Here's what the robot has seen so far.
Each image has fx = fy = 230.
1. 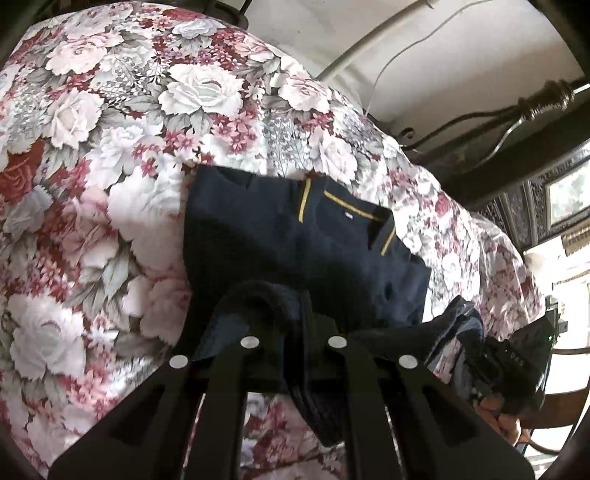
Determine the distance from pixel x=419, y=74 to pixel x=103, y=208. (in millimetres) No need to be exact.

Around 850 millimeters, point to point.

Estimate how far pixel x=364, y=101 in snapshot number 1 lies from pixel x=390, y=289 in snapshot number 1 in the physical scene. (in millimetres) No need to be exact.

About 688 millimeters apart.

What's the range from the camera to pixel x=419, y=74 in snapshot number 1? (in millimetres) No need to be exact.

Around 495 millimeters.

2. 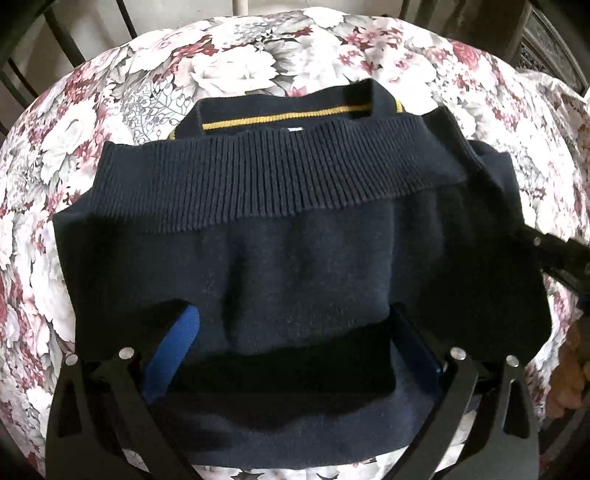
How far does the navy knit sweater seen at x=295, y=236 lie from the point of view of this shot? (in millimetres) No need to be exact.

I'd say 112 millimeters.

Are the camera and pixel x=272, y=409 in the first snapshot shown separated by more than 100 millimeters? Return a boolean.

True

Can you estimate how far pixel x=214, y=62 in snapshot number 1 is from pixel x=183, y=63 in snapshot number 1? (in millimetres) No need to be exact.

Roughly 40 millimeters in a straight line.

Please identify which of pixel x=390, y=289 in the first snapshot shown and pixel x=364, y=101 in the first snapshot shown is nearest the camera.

Pixel x=390, y=289 in the first snapshot shown is nearer the lens.

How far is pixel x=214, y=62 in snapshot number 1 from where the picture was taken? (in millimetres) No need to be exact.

Estimated at 203 millimeters.

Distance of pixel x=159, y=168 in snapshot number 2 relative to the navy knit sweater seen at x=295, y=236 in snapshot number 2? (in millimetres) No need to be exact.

It comes to 91 millimeters.

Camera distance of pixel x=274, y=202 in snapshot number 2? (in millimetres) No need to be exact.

Around 113 millimeters.

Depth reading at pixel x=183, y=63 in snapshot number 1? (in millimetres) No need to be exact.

It's about 183 millimeters away.

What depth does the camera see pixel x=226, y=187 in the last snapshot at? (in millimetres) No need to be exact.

The camera is 113 millimeters from pixel x=226, y=187 in the last snapshot.

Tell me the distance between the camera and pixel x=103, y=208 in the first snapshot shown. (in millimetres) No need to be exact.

Maybe 144 millimeters.

